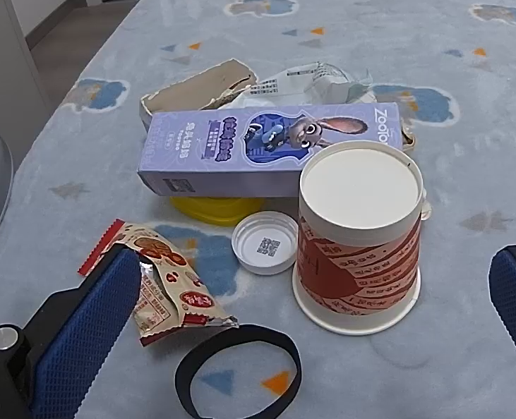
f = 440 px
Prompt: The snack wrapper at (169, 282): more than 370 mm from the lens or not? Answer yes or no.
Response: no

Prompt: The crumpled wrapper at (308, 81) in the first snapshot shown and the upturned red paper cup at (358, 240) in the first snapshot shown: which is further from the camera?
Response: the crumpled wrapper

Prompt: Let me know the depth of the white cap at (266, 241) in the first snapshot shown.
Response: 262 mm

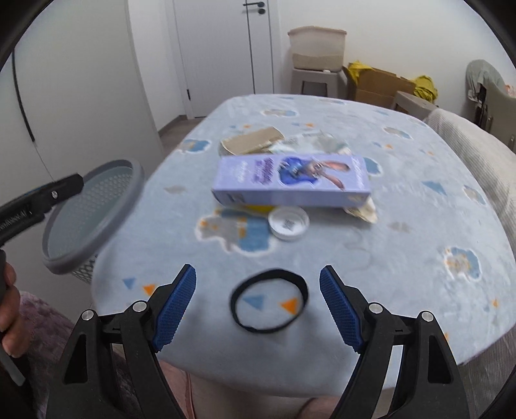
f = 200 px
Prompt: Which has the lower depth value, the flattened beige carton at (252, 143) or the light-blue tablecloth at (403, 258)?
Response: the light-blue tablecloth

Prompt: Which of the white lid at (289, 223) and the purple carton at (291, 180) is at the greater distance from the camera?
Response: the white lid

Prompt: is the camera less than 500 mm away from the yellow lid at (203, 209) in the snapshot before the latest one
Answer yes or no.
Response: yes

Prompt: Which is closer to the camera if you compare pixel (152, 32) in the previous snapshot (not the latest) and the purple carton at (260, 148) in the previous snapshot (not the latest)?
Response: the purple carton at (260, 148) in the previous snapshot (not the latest)

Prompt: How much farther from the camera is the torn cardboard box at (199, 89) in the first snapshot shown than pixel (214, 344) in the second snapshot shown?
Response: 166 mm

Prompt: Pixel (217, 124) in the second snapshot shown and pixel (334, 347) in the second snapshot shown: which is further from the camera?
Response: pixel (217, 124) in the second snapshot shown

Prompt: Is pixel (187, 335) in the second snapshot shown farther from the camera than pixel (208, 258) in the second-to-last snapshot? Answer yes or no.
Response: no

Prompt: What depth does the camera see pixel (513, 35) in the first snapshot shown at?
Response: 379 mm

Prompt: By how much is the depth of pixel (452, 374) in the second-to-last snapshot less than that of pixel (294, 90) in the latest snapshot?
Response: 821 mm

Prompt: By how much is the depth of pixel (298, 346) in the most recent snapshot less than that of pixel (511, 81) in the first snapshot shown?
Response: 203 mm

